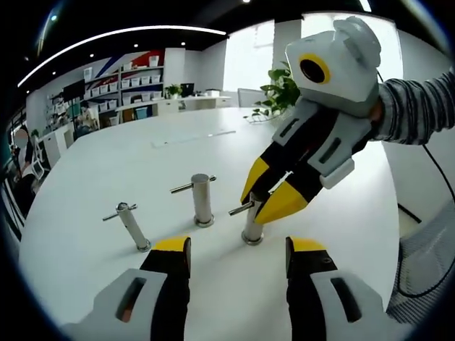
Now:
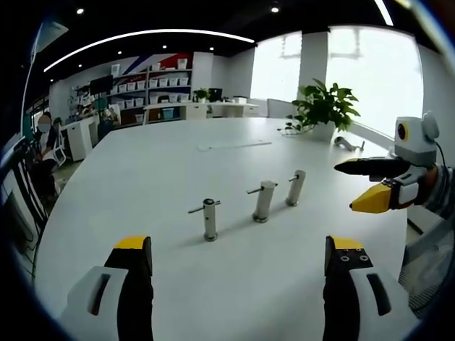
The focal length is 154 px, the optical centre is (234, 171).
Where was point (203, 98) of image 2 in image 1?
[175, 94]
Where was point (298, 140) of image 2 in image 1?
[265, 127]
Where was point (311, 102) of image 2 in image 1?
[281, 86]
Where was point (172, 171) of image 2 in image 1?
[122, 172]
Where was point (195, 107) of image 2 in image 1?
[167, 104]
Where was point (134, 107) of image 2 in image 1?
[107, 110]
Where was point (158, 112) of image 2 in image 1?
[132, 113]
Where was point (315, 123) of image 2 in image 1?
[286, 107]
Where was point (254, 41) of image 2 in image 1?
[226, 33]
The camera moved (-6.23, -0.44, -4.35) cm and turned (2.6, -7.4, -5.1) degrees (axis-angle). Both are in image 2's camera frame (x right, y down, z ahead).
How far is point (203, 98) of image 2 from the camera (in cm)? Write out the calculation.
In image 1: (175, 94)
Lens distortion: too large to triangulate
Estimated depth: about 302.7 cm
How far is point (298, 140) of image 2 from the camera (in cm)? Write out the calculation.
In image 1: (265, 127)
Lens distortion: small
With the camera's turn undone = (265, 127) rotated by (-2.6, 7.4, 5.1) degrees = (289, 137)
Shift in x = 289 - 298 = -9 px, too small to triangulate
Estimated depth: about 70.0 cm
